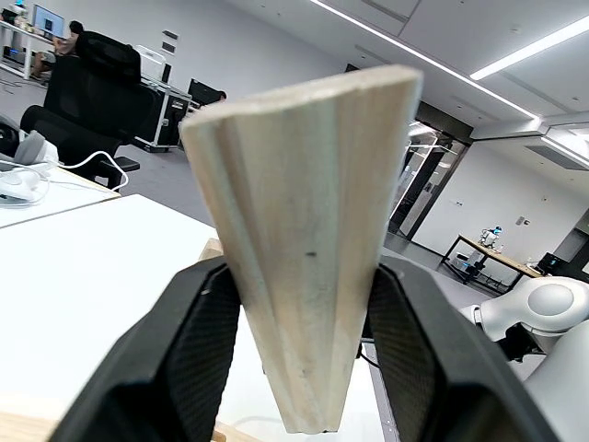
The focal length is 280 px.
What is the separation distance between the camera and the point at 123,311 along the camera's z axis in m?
0.414

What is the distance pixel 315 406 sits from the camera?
0.401ft

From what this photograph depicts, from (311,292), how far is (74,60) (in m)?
1.897

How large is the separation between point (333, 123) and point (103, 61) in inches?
71.26

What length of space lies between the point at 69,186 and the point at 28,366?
20.88 inches

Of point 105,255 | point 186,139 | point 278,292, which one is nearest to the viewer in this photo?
point 186,139

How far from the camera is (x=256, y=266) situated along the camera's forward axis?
0.075 metres

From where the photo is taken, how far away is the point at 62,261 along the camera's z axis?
0.449 m

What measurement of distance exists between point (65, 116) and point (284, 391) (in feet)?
6.037

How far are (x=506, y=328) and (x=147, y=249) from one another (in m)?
0.617

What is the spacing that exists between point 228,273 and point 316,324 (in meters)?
0.032

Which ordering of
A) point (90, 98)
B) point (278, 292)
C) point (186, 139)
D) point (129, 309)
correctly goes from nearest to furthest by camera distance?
point (186, 139), point (278, 292), point (129, 309), point (90, 98)

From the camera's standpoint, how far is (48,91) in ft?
4.418

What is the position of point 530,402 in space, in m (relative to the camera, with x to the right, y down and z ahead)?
(0.037, 0.026, 0.044)

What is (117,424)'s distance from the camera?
49 millimetres

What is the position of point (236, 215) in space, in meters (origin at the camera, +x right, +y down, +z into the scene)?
(-0.015, -0.007, 0.068)

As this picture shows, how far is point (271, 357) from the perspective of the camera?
0.104 m

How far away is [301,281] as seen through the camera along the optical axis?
7.7 cm

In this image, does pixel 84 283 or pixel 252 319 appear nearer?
pixel 252 319

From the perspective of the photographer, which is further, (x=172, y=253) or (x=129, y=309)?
(x=172, y=253)

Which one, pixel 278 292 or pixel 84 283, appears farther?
pixel 84 283

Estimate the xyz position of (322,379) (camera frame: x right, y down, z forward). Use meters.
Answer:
(0.009, 0.055, 0.110)

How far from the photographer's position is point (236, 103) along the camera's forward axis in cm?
5.7
